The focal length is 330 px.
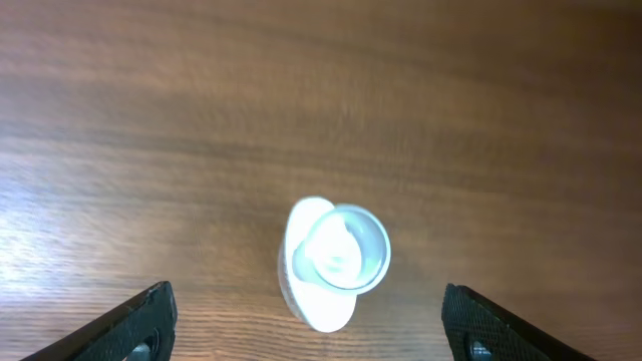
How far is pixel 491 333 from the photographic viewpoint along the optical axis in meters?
0.072

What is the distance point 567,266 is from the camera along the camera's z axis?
0.932 feet

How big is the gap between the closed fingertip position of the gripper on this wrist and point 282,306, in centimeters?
14.8

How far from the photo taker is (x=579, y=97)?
35.9 cm

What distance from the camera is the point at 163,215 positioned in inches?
9.27

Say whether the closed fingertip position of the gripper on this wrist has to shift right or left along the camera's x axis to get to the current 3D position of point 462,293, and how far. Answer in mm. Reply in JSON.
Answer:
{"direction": "right", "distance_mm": 38}

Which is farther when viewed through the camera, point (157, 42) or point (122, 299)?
point (157, 42)

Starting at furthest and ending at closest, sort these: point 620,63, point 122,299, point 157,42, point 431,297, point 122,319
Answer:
point 620,63, point 157,42, point 431,297, point 122,299, point 122,319

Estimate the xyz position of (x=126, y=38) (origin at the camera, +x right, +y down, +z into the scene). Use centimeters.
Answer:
(-16.5, -12.2, 27.9)

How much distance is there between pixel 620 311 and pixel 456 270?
154mm

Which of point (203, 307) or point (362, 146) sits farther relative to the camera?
point (362, 146)

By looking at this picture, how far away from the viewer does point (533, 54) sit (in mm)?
369

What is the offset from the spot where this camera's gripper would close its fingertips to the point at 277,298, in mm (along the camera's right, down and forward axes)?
(-29, 50, 136)

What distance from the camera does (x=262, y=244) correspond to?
0.242 metres

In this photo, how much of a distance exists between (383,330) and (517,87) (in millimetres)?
288

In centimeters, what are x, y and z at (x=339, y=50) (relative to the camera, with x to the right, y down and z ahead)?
(2.1, -12.6, 31.8)

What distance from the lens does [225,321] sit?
0.220 metres

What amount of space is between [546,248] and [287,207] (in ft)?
0.762

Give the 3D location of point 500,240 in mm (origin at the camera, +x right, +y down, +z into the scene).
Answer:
(158, 53, 280)

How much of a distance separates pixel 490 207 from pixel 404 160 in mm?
87

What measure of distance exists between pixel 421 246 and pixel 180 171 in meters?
0.200

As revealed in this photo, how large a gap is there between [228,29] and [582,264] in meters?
0.386

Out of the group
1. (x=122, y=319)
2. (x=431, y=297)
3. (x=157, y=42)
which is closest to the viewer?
(x=122, y=319)

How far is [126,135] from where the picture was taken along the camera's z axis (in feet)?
0.821

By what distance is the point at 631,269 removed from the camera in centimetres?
29.6

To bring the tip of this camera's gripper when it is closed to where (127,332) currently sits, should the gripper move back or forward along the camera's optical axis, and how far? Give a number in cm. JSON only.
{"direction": "back", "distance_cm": 2.5}

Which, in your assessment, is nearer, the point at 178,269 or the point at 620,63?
the point at 178,269
